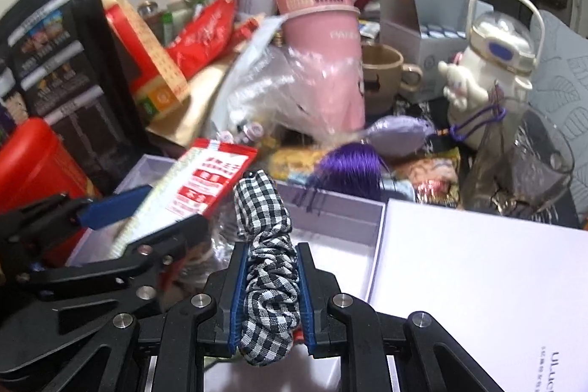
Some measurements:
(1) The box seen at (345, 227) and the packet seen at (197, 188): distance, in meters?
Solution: About 0.11 meters.
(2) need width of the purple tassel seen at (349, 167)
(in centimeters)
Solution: About 4 centimeters.
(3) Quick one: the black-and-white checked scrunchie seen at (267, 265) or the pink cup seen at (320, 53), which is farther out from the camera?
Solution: The pink cup.
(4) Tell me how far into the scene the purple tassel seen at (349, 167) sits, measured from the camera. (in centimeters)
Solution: About 17 centimeters.
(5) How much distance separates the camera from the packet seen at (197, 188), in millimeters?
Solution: About 163 millimeters.
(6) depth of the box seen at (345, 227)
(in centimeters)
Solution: About 19 centimeters.
